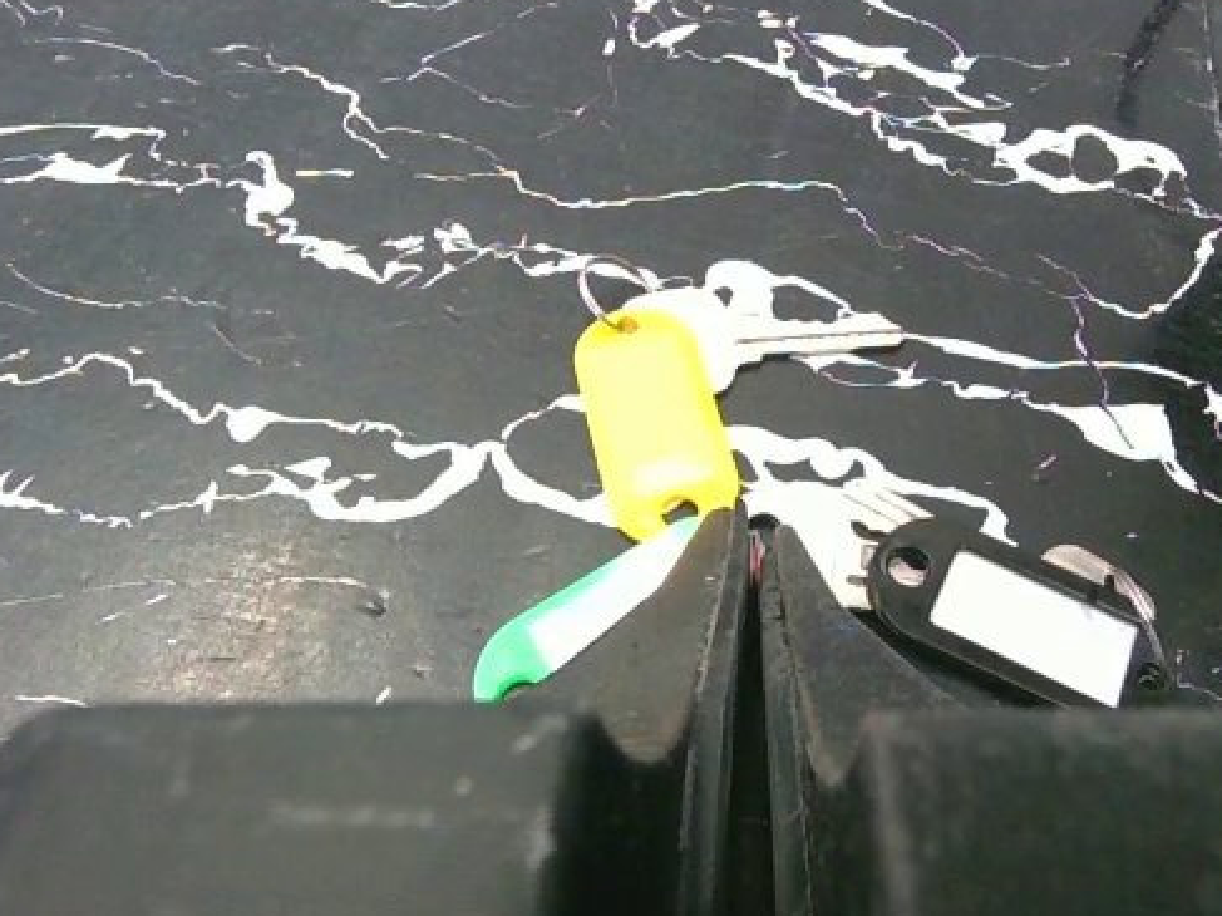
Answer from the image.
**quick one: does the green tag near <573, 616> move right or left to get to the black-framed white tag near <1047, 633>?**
Right

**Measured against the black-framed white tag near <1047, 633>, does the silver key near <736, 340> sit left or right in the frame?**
Left

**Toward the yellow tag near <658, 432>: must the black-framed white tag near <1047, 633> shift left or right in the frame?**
Left

